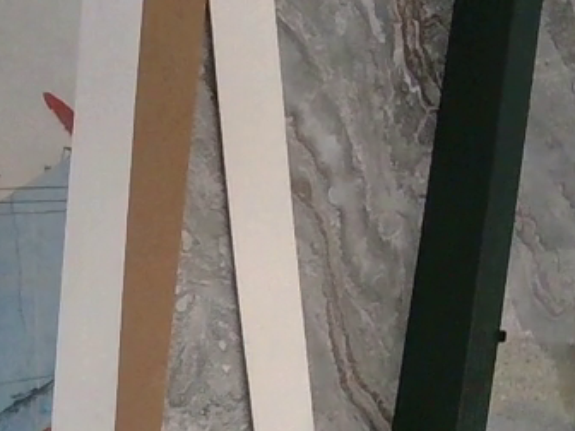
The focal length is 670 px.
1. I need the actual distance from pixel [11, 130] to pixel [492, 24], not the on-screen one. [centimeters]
18
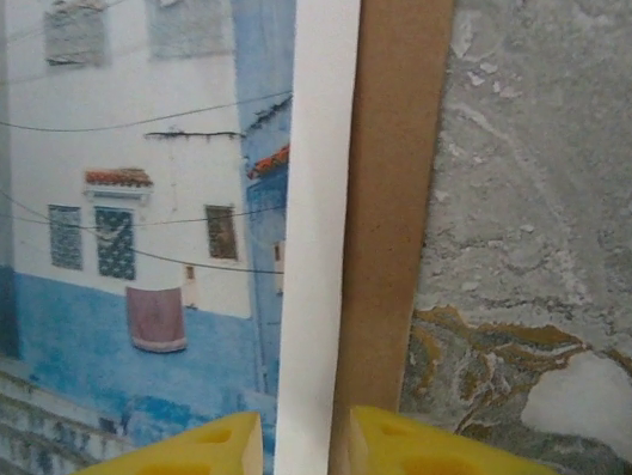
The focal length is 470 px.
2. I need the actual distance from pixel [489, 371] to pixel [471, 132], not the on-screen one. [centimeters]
5
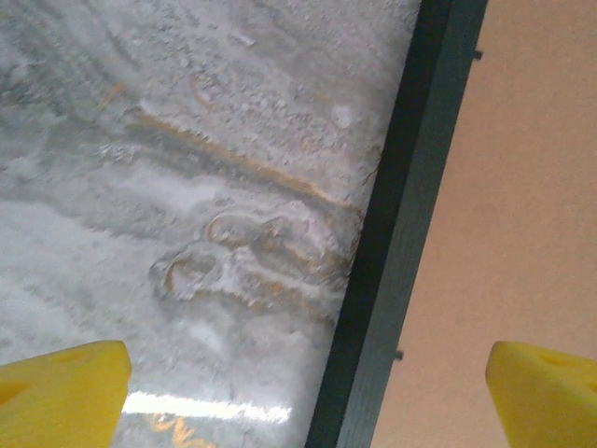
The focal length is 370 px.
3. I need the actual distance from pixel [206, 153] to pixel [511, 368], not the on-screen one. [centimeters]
13
